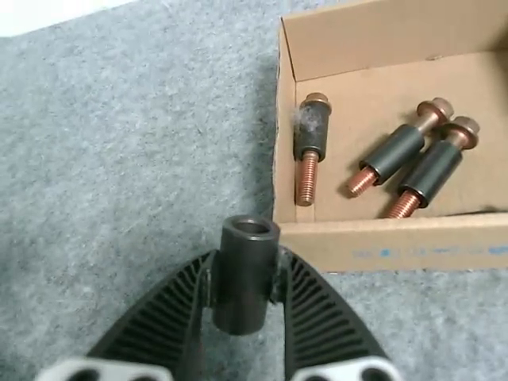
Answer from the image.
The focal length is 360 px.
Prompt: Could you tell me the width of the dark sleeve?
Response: Something like 2.3cm.

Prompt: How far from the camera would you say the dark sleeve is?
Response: Roughly 11.5cm.

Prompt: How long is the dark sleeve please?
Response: It's about 4.0cm long.

